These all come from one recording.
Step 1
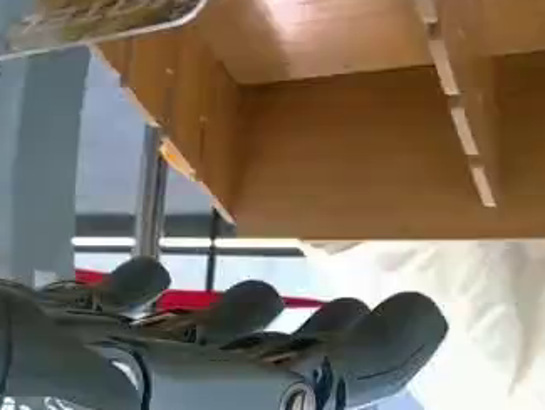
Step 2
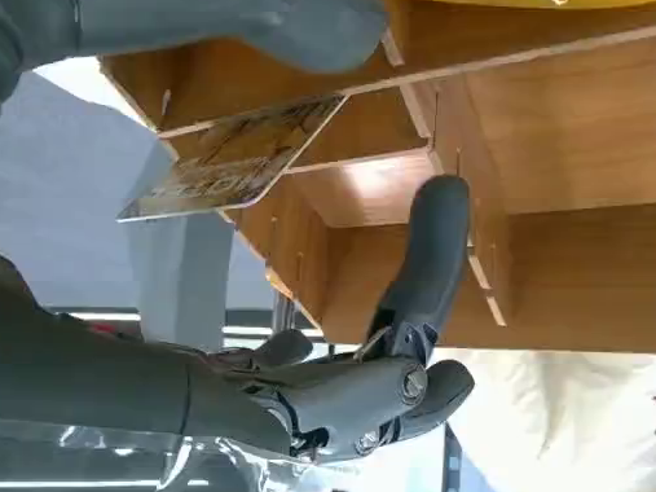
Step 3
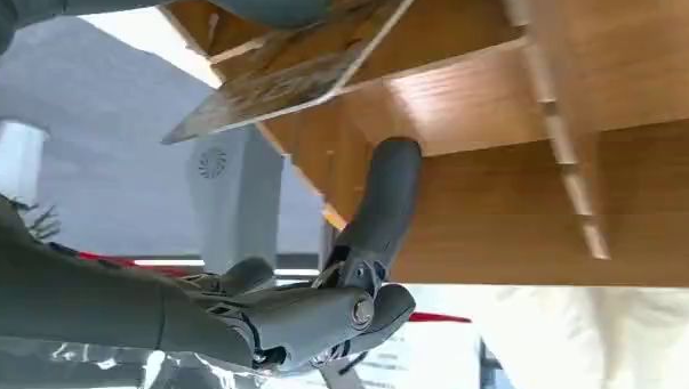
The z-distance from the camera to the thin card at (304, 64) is 113 mm.
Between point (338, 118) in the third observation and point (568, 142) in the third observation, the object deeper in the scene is point (338, 118) in the third observation.
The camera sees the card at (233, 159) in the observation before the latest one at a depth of 162 mm.
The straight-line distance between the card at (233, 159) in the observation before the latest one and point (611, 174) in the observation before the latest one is 152 mm.
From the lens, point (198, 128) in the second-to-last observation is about 200 mm away.
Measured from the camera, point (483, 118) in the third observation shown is 218 mm away.
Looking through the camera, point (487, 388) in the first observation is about 727 mm away.
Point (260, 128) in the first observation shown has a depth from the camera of 282 mm.
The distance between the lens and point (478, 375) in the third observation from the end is 724 mm.
